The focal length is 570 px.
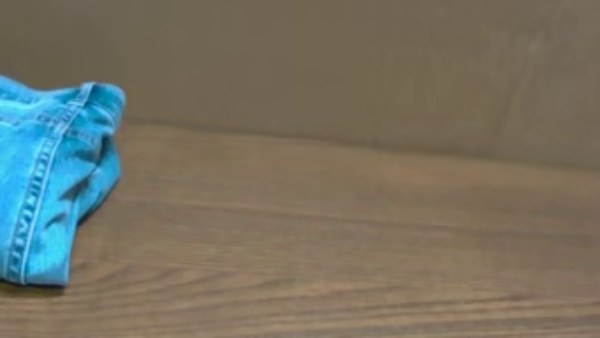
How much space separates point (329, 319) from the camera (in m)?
0.378

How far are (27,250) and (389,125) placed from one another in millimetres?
435

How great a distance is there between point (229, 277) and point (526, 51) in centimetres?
43.2

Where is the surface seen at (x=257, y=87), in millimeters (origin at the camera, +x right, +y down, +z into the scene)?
(-46, -85, 608)

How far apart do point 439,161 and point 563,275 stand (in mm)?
204

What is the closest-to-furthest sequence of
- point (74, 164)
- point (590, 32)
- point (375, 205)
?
1. point (74, 164)
2. point (375, 205)
3. point (590, 32)

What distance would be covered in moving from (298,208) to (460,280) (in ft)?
0.475

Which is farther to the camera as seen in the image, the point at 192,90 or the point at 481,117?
the point at 481,117

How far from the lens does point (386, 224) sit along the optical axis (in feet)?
1.666

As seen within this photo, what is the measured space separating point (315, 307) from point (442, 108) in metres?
0.350

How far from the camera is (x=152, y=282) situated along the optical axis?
37.2cm

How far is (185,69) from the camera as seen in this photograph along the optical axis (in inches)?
23.04

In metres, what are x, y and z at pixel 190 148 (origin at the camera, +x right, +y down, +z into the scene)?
(-0.110, -0.020, 0.565)

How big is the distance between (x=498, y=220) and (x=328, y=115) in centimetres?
20.7

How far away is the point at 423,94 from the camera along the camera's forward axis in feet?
2.126

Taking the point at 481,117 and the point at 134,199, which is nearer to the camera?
the point at 134,199

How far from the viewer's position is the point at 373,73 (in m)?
0.624

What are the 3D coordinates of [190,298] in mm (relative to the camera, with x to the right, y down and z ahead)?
(-72, 85, 366)

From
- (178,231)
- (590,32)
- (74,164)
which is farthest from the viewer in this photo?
(590,32)

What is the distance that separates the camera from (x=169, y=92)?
0.594 meters

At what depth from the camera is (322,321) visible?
375 millimetres

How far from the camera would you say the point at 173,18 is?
21.97 inches
